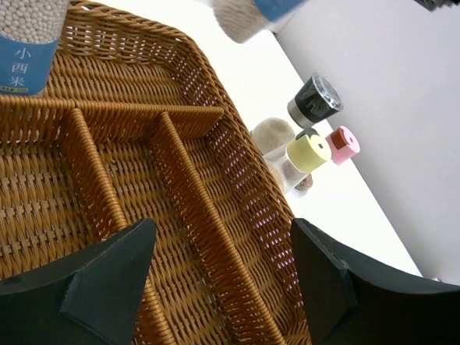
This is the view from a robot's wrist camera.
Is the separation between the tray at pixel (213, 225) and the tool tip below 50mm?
no

